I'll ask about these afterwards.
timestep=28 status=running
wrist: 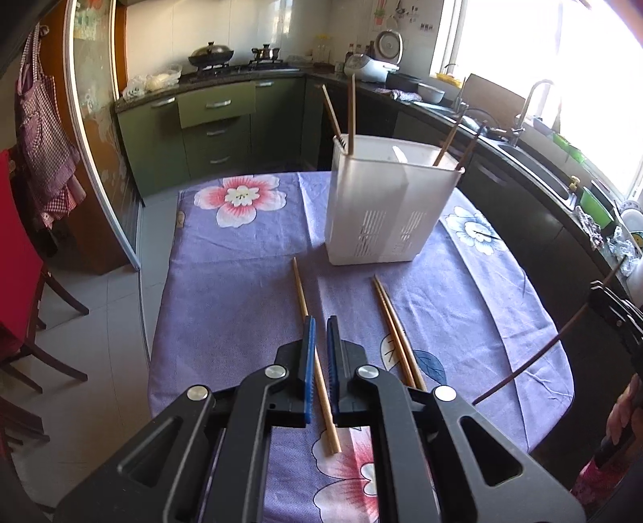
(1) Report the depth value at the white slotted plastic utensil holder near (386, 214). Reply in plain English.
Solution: Looks like 26.3 cm.
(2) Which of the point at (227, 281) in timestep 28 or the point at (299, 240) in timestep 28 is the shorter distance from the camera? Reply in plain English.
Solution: That would be the point at (227, 281) in timestep 28.
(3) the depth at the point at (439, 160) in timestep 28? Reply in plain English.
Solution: It's about 25.7 cm away.
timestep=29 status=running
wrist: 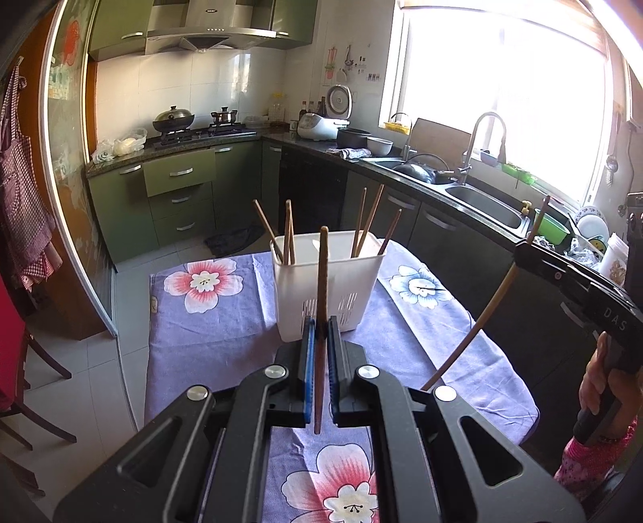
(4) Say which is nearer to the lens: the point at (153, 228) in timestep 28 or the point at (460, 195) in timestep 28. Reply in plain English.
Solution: The closer one is the point at (460, 195) in timestep 28.
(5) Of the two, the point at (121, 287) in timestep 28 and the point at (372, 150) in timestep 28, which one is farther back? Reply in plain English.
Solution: The point at (121, 287) in timestep 28.
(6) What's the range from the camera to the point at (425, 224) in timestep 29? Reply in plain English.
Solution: I'd say 86.1 cm.
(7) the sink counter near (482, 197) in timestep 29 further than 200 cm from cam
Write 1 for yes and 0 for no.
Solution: 0
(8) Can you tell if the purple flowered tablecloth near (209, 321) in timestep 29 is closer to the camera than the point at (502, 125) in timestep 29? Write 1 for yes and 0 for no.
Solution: 1
